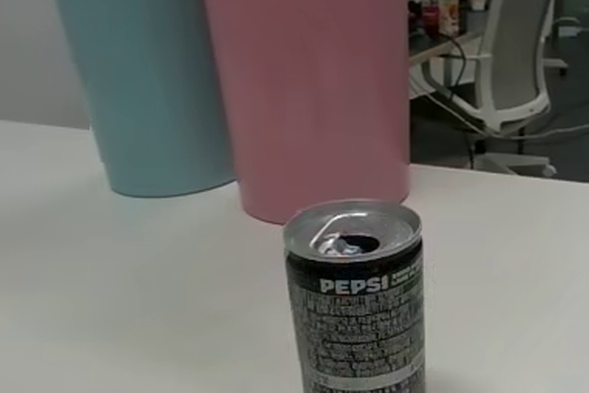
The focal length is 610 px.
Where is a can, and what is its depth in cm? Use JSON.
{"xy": [354, 287], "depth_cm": 20.8}
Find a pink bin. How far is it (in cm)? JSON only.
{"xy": [311, 36], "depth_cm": 41.7}
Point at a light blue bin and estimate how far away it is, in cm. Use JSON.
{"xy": [136, 25], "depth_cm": 49.6}
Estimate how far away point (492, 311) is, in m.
0.356
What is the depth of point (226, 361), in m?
0.331
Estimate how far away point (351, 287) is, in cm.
20.8
